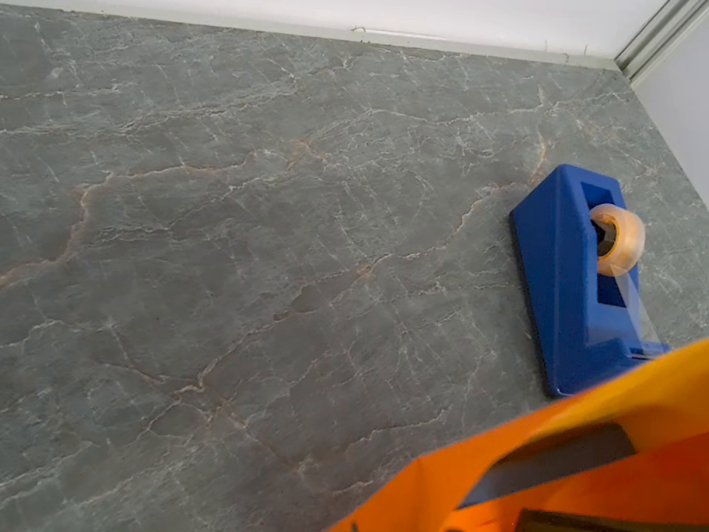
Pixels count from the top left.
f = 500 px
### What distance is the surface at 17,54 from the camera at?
approximately 0.318 m

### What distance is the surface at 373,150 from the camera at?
approximately 0.392 m

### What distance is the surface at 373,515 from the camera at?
approximately 0.101 m

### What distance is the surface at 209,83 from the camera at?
approximately 0.363 m

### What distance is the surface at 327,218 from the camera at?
approximately 0.345 m

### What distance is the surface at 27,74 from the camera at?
approximately 0.315 m

